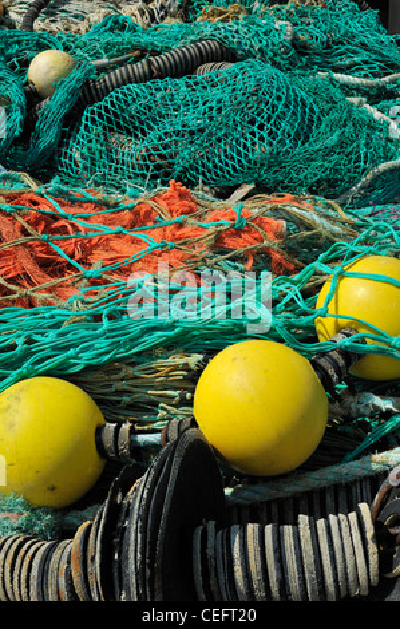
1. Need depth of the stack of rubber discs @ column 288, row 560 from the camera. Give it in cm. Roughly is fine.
133 centimeters.
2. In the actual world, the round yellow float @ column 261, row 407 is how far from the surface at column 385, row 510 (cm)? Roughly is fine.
23 centimeters.
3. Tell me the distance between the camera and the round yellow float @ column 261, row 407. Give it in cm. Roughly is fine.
142 centimeters.
